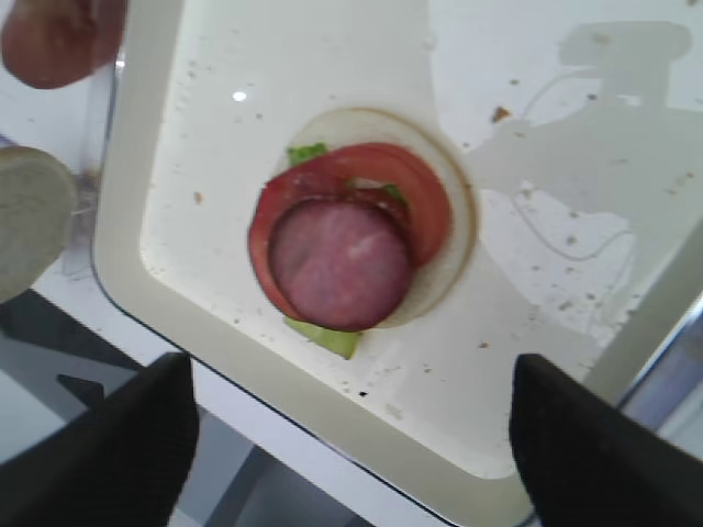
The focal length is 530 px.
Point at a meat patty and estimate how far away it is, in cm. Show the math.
Position in the image: (341, 258)
Edges: (269, 259), (412, 272)
Size in the image = √((412 − 269)² + (272 − 259)²) = 144 px
Real size ≈ 6.0 cm
Depth = focal length × real size ÷ size in the image = 530 × 6.0 ÷ 144 = 22.1 cm
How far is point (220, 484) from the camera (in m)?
0.468
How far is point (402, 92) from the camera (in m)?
0.215
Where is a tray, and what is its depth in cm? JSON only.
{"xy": [582, 275], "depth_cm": 20.8}
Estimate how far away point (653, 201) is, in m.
0.190
